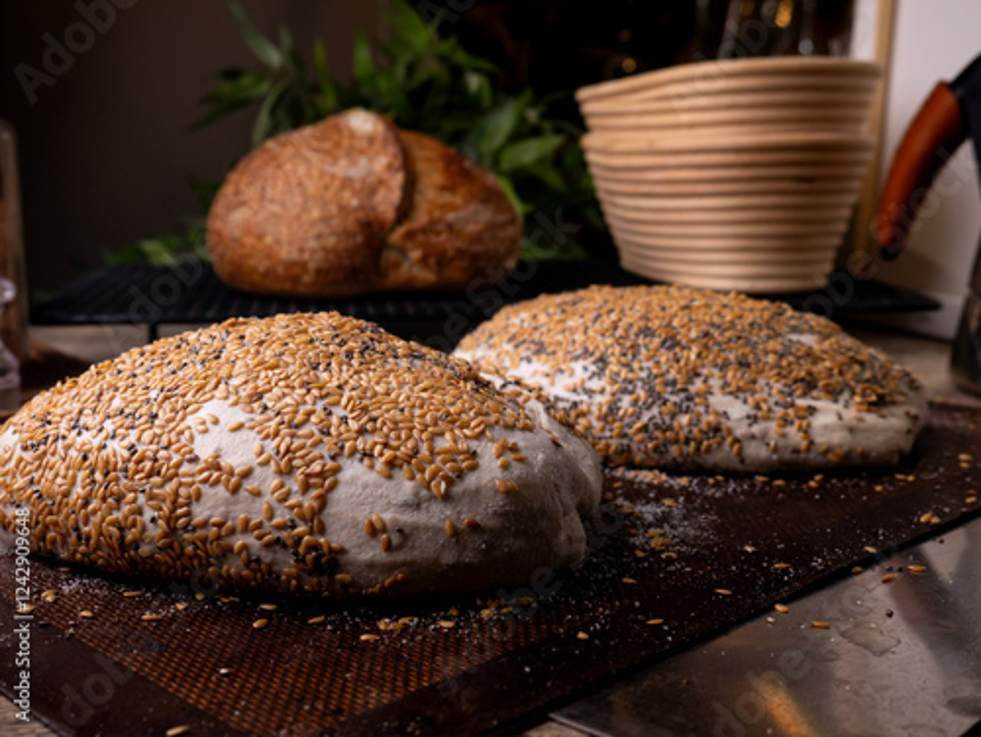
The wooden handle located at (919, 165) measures 2.6 centimeters across.
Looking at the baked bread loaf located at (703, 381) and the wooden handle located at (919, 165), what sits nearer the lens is the baked bread loaf.
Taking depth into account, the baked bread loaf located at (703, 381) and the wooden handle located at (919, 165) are 22.6 centimeters apart.
